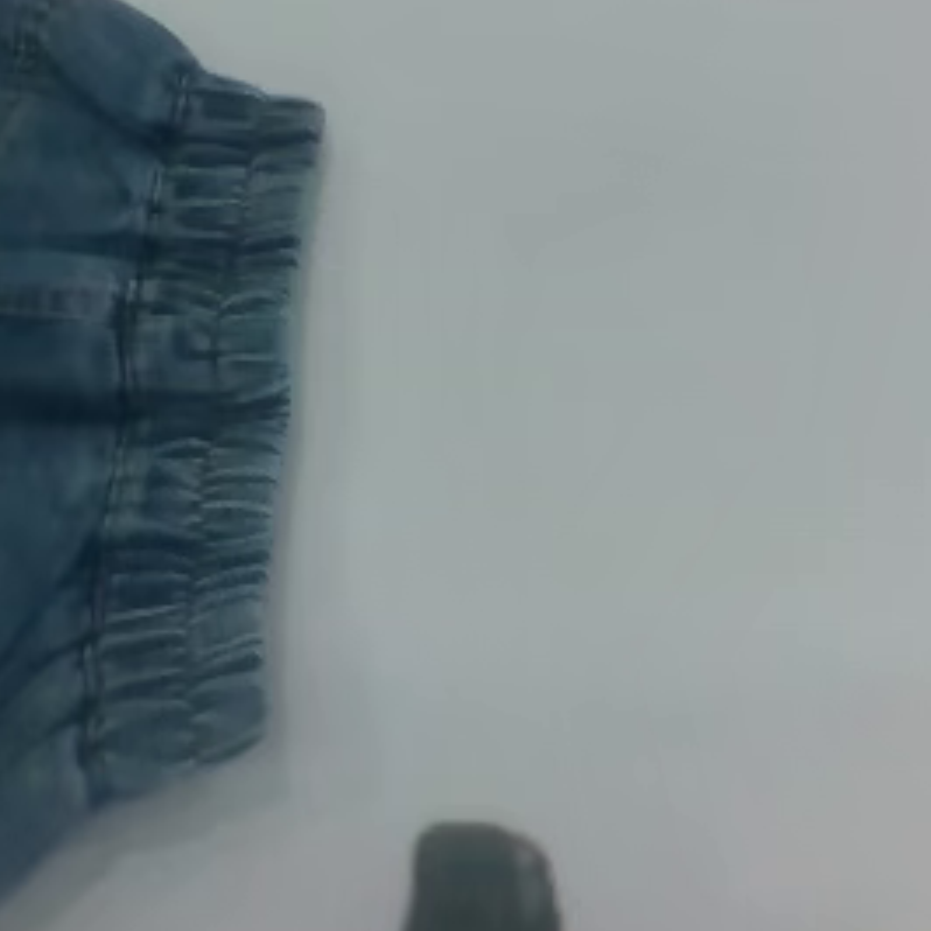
Need depth of the stitched hem located at column 176, row 698 from the camera. Give it in centimetres. Leave out the unit.

49.3

I need the width of the stitched hem located at column 176, row 698. Give it in centimetres. Leave out the unit.

4.0

